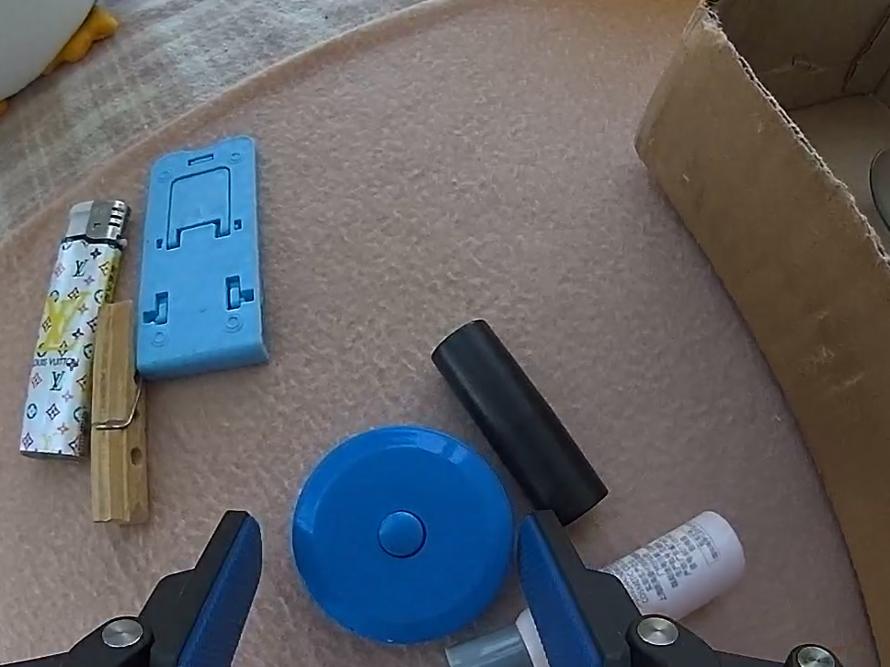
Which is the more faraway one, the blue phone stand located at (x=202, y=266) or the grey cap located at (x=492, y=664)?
The blue phone stand.

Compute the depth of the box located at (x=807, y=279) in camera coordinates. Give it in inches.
4.0 inches.

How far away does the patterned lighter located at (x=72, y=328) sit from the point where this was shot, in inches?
5.7 inches.

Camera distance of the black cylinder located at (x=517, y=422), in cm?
12.5 centimetres.

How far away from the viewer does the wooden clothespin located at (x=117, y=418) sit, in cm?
13.4 centimetres.

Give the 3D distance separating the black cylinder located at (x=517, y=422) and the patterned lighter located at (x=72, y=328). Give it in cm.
12.3 centimetres.

